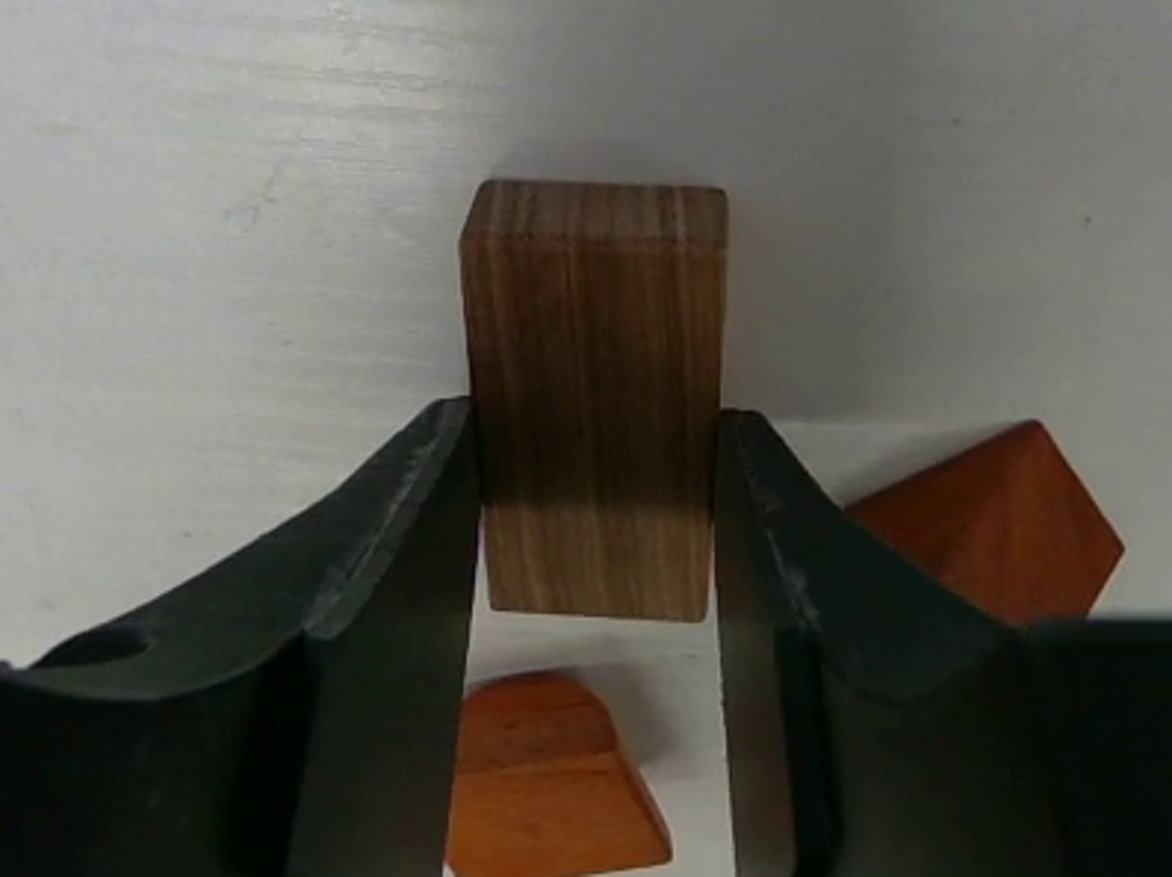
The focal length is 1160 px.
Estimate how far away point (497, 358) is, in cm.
13.5
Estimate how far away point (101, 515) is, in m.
0.170
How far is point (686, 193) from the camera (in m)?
0.134
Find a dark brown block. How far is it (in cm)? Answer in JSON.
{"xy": [591, 281], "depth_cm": 12.9}
